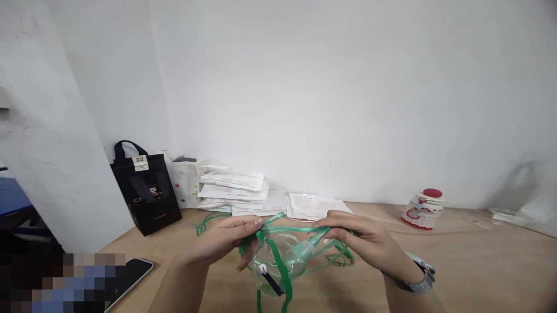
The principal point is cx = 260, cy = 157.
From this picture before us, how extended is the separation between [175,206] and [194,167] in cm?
18.4

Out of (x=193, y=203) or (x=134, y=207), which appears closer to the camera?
(x=134, y=207)

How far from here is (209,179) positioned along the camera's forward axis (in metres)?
0.523

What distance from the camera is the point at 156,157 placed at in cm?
40.8

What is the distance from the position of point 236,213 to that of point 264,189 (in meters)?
0.151

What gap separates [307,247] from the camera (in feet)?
0.518

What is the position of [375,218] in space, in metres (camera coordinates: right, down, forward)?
(0.447, 0.312, 0.531)

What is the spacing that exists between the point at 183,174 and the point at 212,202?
7.00 inches

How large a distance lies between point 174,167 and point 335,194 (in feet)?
2.388

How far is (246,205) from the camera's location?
51.8 cm

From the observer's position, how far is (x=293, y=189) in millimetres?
652

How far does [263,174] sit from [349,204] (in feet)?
1.422

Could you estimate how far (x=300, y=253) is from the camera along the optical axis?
6.07 inches

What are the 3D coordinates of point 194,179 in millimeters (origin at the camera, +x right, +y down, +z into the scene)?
(-254, 114, 525)

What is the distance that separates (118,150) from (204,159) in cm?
26.0

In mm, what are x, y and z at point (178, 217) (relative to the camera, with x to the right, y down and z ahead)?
(-294, 283, 490)

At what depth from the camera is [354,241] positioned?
0.551 ft

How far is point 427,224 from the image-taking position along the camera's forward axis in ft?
1.533

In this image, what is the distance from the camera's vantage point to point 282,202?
1.901ft

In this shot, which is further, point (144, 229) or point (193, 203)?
point (193, 203)
